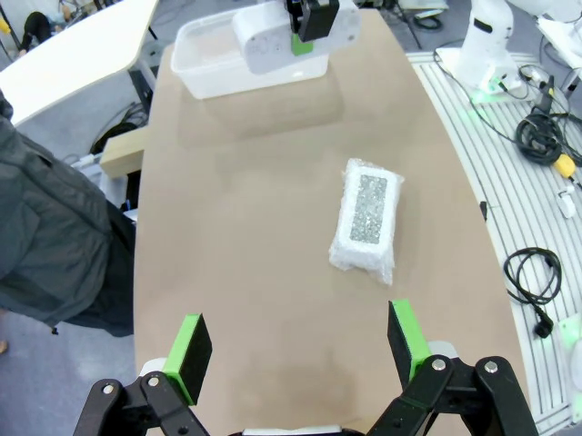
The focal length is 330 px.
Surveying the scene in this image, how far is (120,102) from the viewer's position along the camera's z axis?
2072 mm

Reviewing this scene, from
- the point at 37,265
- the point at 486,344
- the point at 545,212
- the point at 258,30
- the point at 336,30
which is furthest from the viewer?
the point at 545,212

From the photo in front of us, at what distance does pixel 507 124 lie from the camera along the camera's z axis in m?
0.73

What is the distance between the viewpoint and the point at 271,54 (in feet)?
1.05

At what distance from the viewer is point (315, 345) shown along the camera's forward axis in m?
0.44

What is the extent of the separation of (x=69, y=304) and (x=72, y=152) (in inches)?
75.22

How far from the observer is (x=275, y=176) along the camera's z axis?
565 mm

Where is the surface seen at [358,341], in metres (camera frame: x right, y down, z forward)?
(0.091, 0.166, 0.440)

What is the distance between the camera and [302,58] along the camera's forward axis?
34.3 centimetres

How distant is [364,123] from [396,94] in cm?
11.4

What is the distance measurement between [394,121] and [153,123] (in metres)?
0.50

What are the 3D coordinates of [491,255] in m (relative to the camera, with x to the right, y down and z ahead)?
(0.318, 0.052, 0.466)

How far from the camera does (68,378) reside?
1.29 meters

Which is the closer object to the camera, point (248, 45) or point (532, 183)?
point (248, 45)

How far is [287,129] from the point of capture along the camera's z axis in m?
0.60

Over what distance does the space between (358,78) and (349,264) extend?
0.41 meters

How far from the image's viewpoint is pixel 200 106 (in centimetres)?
65.9

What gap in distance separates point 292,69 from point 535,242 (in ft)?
2.11

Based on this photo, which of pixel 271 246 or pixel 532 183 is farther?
pixel 532 183

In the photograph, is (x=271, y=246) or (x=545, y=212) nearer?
(x=271, y=246)

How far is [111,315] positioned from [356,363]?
564mm

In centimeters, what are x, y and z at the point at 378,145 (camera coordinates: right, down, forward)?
(15.2, -14.0, 57.1)

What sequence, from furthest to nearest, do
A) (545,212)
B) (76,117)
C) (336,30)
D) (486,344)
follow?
(76,117) > (545,212) > (486,344) > (336,30)
